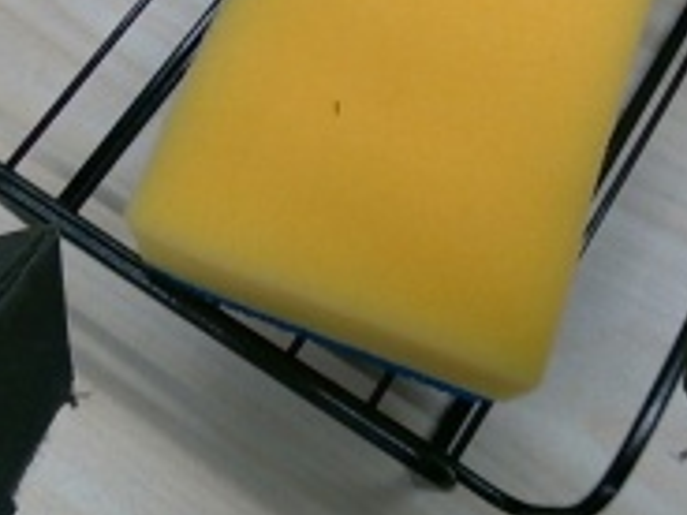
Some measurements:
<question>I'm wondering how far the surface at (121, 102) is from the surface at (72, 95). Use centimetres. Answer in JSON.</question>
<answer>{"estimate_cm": 1.3}</answer>
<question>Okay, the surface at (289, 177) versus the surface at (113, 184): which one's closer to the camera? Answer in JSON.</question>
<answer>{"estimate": "surface at (289, 177)"}</answer>
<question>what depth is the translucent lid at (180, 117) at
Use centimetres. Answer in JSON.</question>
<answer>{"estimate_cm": null}</answer>
